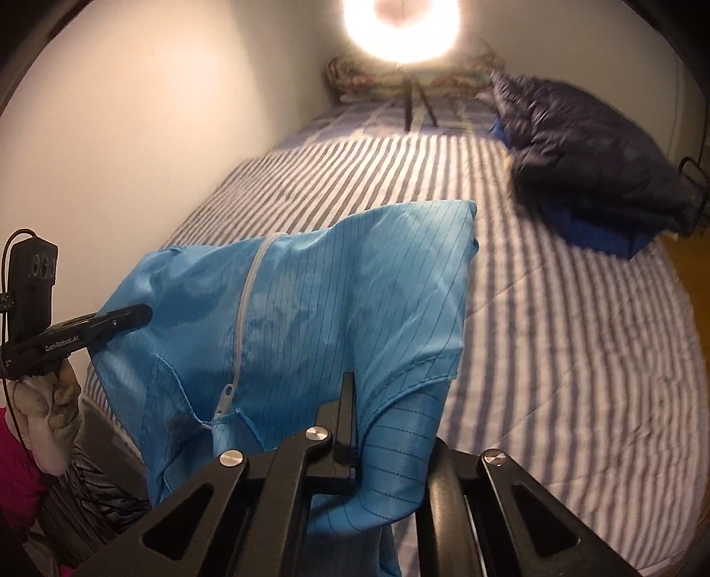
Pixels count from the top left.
Could you estimate how far the garment @ (310, 302) is from the camera?
[A] 5.3 in [B] 11.2 in
=> A
Do you think the spot at (488, 158) or the spot at (539, 318) is closer to the camera?
[A] the spot at (488, 158) [B] the spot at (539, 318)
=> B
How far from the camera would you say the spot at (195, 121) is?
[A] 32.9 in [B] 19.9 in
=> B
Which one is closer up, the spot at (316, 186) or the spot at (575, 286)?
[A] the spot at (575, 286) [B] the spot at (316, 186)
=> A
Say the depth of the spot at (473, 361).
[A] 8.6 in [B] 1.8 in [C] 3.9 in
=> A
What's the range from the camera to the spot at (440, 266)?
[A] 2.3 in [B] 3.7 in
=> B
distance from the spot at (575, 286) to the garment @ (310, 302)?
[A] 7.6 in [B] 11.3 in
=> B
Give me the direct distance from the spot at (316, 186) to the spot at (195, 121).
[A] 77.0 in [B] 162.6 in [C] 17.2 in [D] 36.4 in
=> C
